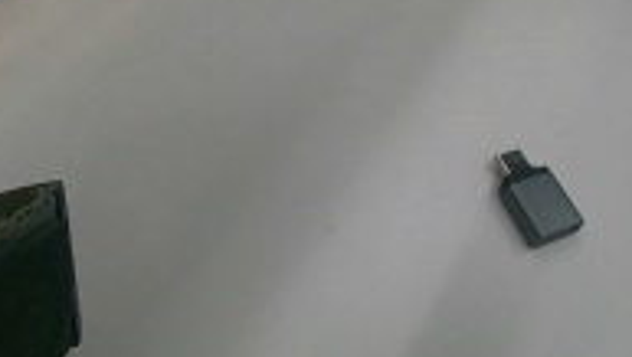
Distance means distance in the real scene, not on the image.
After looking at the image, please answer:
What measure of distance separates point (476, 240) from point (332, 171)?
0.135 ft

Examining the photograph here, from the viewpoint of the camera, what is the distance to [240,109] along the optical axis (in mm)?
195

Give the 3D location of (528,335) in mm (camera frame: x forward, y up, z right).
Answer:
(165, -37, 50)

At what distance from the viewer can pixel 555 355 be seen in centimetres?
16.3

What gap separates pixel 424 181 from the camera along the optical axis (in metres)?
0.187

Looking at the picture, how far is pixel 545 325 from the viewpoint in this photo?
0.167 m

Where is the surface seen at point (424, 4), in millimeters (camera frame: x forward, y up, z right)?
(225, 56, 35)

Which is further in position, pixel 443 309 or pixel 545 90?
pixel 545 90

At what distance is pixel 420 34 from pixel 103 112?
0.317 feet

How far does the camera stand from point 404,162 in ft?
0.624

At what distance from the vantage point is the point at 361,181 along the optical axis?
18.6cm

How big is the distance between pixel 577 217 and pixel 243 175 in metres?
0.086

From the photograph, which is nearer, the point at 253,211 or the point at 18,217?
the point at 18,217

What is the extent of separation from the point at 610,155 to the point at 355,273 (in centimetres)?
8.4

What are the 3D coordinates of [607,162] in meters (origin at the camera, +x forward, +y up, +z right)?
(0.195, 0.005, 0.082)

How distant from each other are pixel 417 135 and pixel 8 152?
0.107m

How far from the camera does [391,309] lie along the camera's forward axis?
16.7 cm

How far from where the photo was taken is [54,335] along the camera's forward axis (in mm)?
84

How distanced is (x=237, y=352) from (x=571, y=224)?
87mm

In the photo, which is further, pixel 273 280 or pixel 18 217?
pixel 273 280

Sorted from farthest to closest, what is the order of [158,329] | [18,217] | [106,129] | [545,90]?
1. [545,90]
2. [106,129]
3. [158,329]
4. [18,217]

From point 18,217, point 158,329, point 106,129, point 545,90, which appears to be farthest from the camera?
point 545,90

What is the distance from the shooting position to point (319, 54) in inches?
8.24
